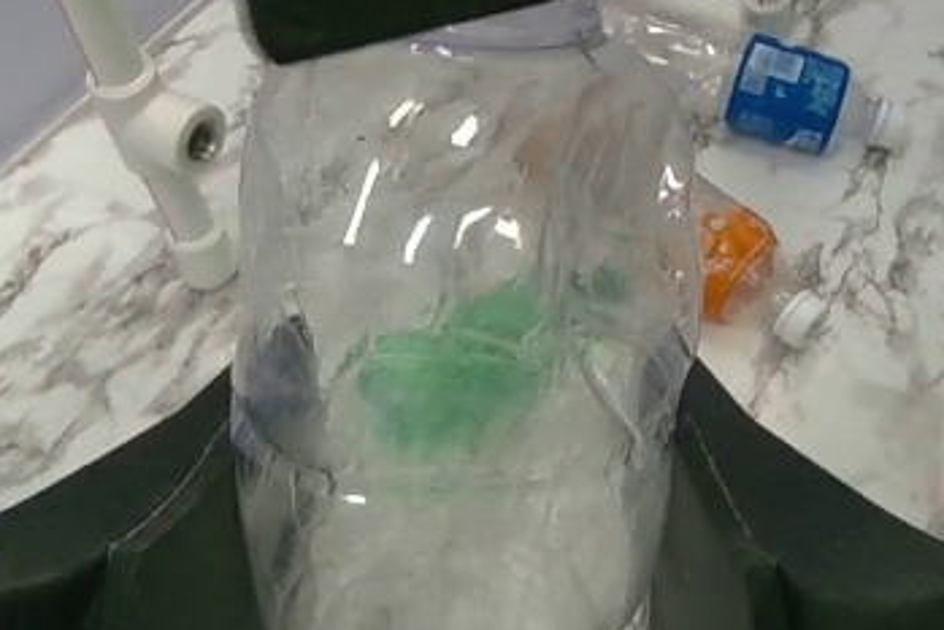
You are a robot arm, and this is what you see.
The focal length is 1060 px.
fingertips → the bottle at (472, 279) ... 5.3 centimetres.
